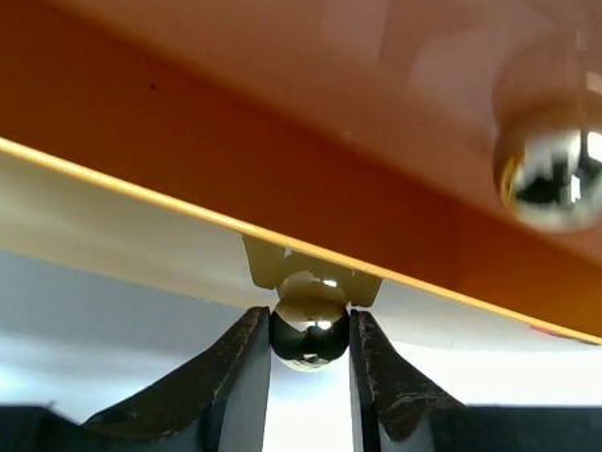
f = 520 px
The camera is separated from the spot at pixel (x=190, y=394) by 8.5 cm.
The distance from the spot at pixel (x=190, y=394) to the spot at pixel (x=522, y=370) is 39.1 cm.
Comparing the spot at pixel (x=308, y=318) and the spot at pixel (x=522, y=370), the smaller distance from the camera belongs to the spot at pixel (x=308, y=318).
In the depth comparison of the spot at pixel (x=198, y=348) and the spot at pixel (x=210, y=399), the closer one is the spot at pixel (x=210, y=399).
Looking through the camera, the spot at pixel (x=285, y=333) is about 13.6 cm away.
From the viewpoint of this photo, the spot at pixel (x=138, y=313) is 25.3 cm away.
The direct distance between the spot at pixel (x=198, y=348) and the spot at pixel (x=308, y=318) works out to 14.8 cm.
Measured in 3D, the distance from the spot at pixel (x=210, y=399) to the spot at pixel (x=138, y=313) is 18.3 cm.
